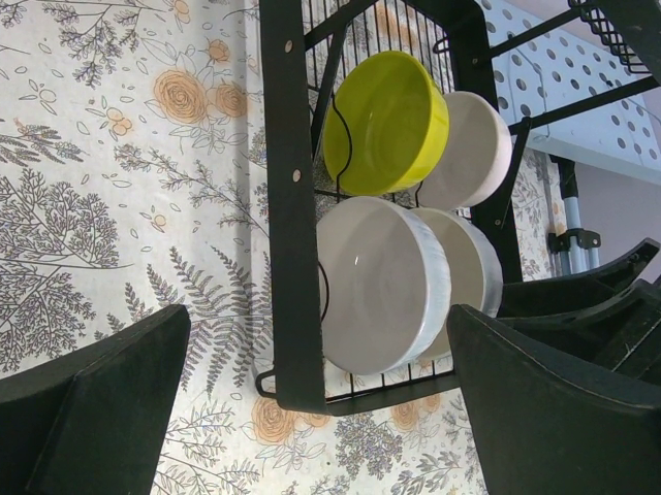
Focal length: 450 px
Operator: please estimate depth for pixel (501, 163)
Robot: 38.1 centimetres
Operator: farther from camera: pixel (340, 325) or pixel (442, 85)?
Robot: pixel (442, 85)
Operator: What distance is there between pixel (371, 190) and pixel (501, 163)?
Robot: 12.4 centimetres
